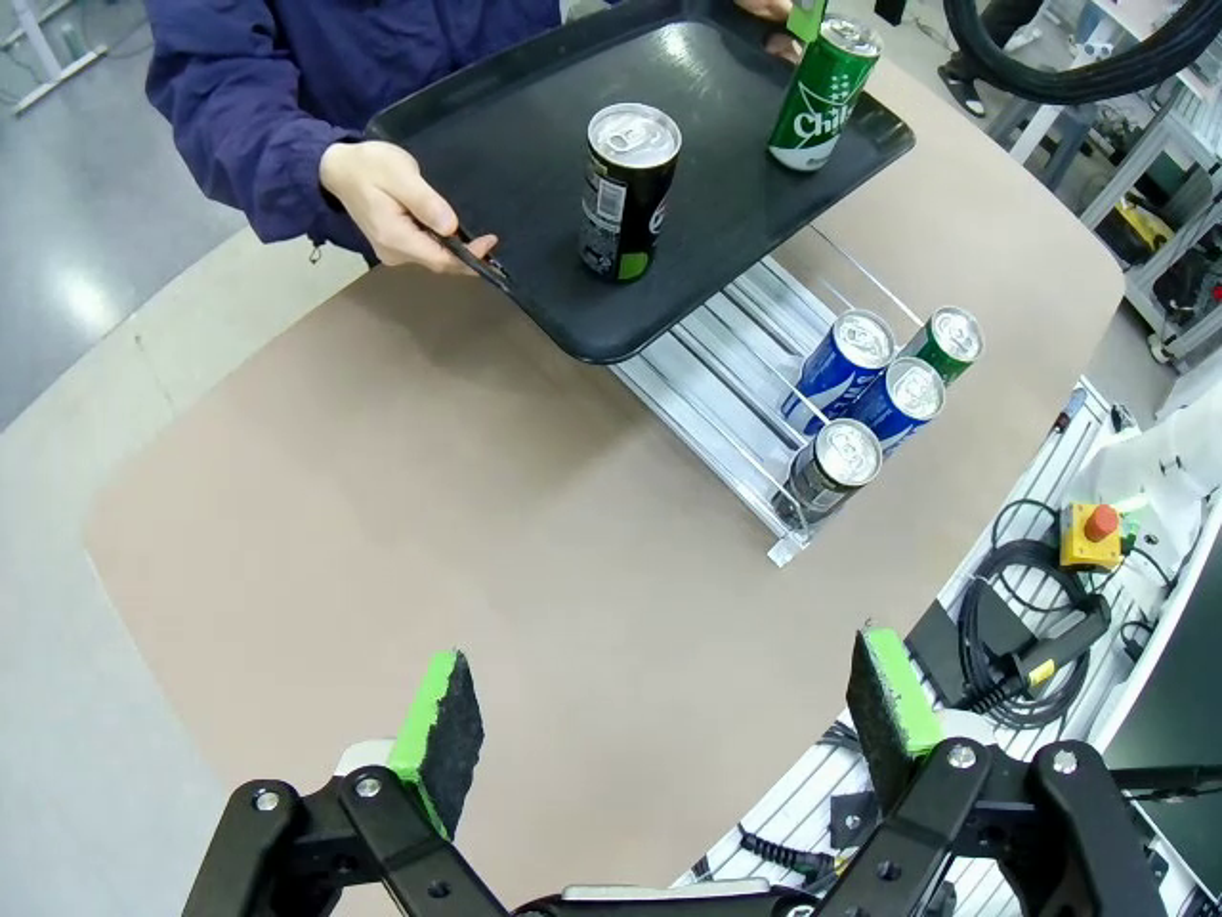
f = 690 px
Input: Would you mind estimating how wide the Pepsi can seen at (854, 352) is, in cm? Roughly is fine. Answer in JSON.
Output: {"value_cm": 5}
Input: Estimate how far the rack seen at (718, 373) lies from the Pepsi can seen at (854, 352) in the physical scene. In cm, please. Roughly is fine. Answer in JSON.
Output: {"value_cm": 16}
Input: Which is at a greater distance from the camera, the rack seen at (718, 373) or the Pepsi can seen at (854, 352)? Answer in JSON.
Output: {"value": "rack"}
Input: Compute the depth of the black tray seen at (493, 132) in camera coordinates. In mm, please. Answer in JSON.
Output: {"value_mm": 513}
